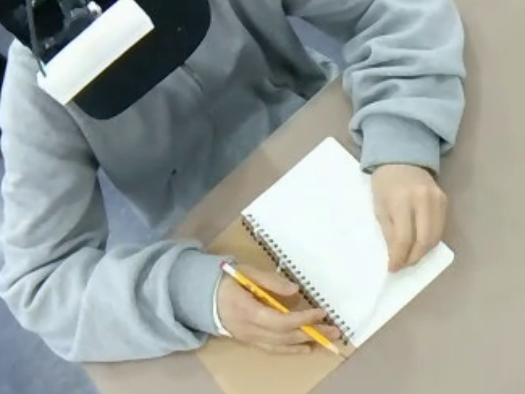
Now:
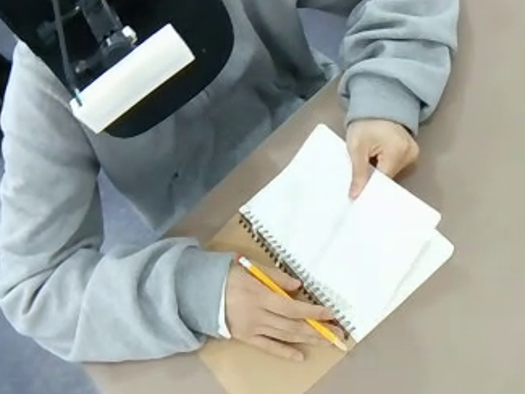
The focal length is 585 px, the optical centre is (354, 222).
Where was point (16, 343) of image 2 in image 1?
[16, 343]
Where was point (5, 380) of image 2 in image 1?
[5, 380]
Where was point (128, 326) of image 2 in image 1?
[127, 326]
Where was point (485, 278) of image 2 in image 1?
[485, 279]
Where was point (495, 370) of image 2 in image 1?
[494, 371]
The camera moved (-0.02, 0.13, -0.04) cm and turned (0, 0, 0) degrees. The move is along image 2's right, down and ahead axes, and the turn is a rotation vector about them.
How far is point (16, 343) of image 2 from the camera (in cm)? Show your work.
Same point in image 1: (16, 343)
Lens distortion: too large to triangulate
Depth ≈ 165.3 cm
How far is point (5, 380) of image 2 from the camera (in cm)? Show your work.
Same point in image 1: (5, 380)
Lens distortion: too large to triangulate
Depth ≈ 161.4 cm
